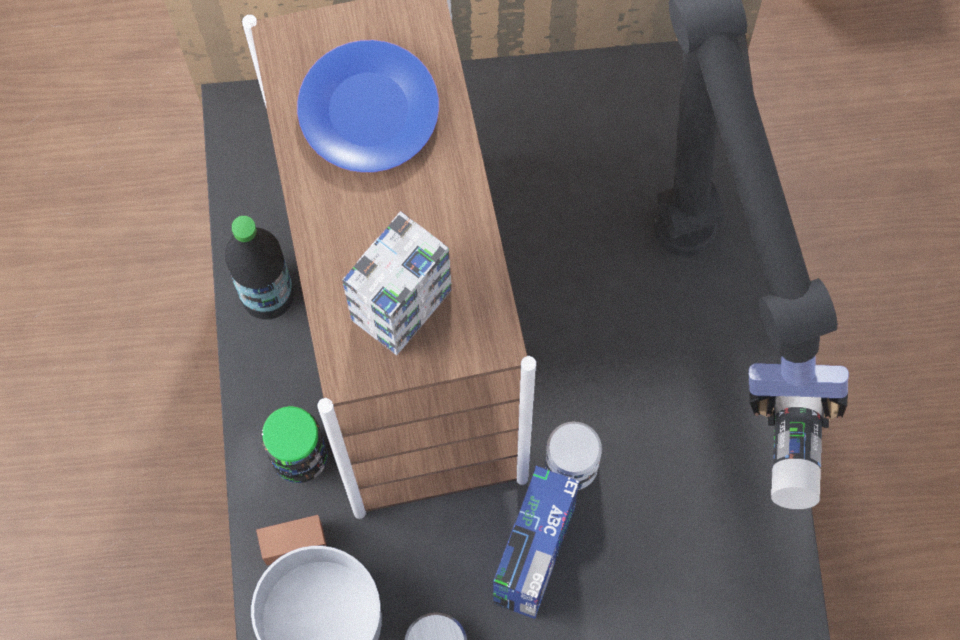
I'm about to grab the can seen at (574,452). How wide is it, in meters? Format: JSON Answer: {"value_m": 0.08}
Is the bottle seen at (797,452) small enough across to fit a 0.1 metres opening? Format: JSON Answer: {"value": true}
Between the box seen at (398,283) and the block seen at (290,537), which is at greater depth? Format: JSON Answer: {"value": "block"}
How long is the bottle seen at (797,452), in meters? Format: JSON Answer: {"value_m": 0.14}
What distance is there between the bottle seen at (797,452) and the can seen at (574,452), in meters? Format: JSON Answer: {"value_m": 0.33}
